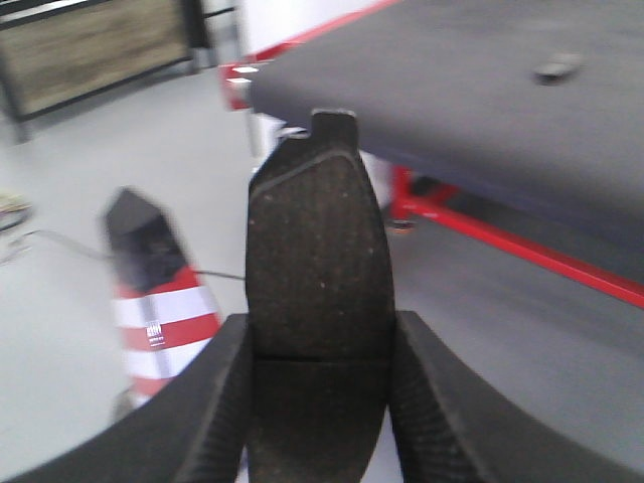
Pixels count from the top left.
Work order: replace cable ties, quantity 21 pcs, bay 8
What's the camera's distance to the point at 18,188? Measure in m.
about 2.5 metres
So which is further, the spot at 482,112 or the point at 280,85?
the point at 280,85
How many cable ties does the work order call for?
21 pcs
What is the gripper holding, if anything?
A dark, elongated object with a pointed top
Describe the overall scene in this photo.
A gripper's dark fingers are at the bottom of the view, with a dark, pointed object between them. Behind it, out of focus, are a pale grey floor, a red and white striped object with a dark top, and a large dark surface with red framing beneath it. A thin dark cable runs across the floor.
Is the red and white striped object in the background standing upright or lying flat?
Standing upright
